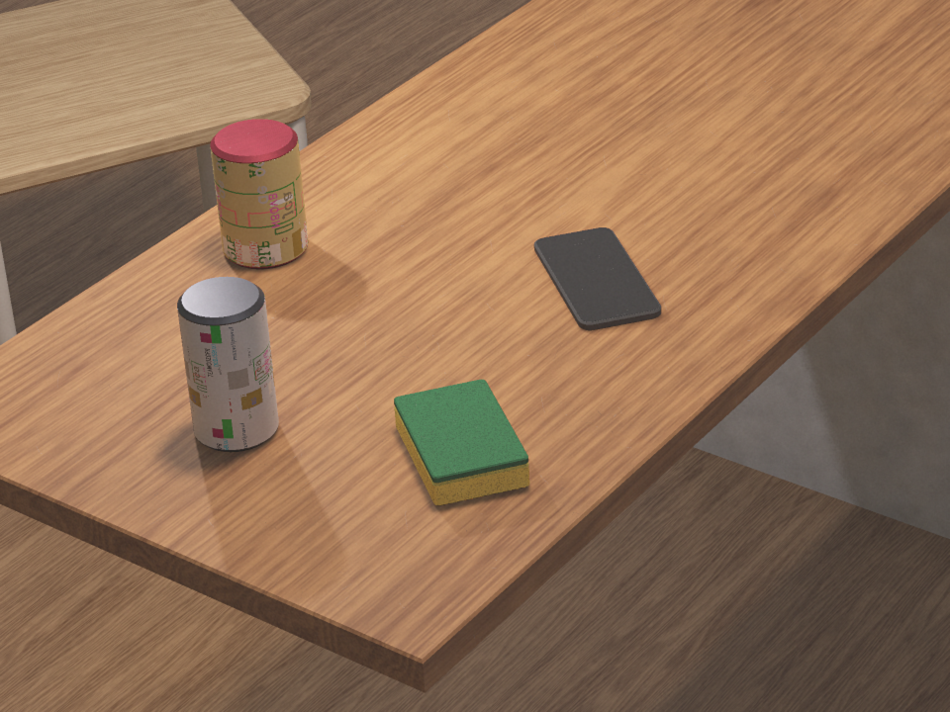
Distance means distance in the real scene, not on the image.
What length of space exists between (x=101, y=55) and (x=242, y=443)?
4.154 ft

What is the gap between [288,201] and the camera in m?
2.15

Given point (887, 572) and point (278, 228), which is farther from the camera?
point (887, 572)

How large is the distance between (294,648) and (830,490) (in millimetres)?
674

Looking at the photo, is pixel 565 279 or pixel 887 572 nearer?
pixel 565 279

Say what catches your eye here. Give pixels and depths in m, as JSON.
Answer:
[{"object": "phone", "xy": [597, 279], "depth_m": 2.120}]

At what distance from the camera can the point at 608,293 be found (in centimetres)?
210.1

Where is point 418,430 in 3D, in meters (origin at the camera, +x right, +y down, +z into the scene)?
(-0.043, 0.056, 1.913)

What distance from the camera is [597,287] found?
2110 millimetres

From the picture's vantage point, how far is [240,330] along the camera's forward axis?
6.202 ft

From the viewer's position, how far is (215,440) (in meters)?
1.94

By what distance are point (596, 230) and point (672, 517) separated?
0.90m

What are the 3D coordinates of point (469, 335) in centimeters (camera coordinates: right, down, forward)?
(-0.4, -1.6, 207.2)

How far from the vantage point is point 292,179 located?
214.4 cm

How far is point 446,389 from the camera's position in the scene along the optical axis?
1958 mm

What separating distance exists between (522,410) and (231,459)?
0.751 feet

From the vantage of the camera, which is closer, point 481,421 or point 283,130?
point 481,421

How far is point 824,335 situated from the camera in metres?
2.93
